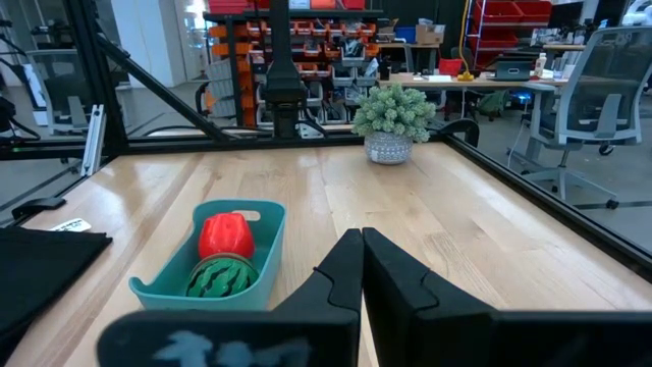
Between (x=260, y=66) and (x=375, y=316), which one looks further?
(x=260, y=66)

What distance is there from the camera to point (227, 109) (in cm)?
253.1

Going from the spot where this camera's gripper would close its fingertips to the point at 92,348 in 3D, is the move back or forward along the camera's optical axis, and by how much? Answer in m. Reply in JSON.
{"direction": "forward", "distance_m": 0.154}

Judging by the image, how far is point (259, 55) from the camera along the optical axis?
7.122 ft

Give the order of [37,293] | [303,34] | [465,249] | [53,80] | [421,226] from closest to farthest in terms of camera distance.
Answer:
1. [37,293]
2. [465,249]
3. [421,226]
4. [303,34]
5. [53,80]

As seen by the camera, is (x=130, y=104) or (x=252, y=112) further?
(x=130, y=104)

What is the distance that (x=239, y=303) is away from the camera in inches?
9.19

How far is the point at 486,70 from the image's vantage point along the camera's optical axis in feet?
8.222

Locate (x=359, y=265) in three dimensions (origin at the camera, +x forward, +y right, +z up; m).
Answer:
(0.077, 0.007, -0.019)

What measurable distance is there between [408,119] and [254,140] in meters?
0.333

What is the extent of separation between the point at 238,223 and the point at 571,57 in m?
3.596

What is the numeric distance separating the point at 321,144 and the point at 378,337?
0.662m

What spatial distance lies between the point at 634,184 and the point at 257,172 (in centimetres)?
292.6

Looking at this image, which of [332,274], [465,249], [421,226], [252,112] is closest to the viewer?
[332,274]

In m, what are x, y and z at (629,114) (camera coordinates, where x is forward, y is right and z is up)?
(1.889, 1.739, 0.403)

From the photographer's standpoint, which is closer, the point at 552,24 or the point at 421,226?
the point at 421,226

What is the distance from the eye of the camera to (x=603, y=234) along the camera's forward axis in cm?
38.0

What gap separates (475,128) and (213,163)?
0.571 meters

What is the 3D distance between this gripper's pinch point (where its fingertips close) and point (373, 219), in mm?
342

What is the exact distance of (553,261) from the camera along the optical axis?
1.176 ft

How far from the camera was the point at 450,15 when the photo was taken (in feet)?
11.546

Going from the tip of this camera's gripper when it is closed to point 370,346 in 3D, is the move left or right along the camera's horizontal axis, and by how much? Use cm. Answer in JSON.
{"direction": "right", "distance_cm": 2.4}

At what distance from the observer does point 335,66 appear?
2.099 m

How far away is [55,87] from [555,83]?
12.234 ft

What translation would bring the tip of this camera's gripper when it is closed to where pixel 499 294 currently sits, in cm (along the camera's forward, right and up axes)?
(20.6, 15.4, -8.6)

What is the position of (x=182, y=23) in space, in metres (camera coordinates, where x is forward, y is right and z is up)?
(4.558, -2.013, 2.232)

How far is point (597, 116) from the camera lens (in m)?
1.910
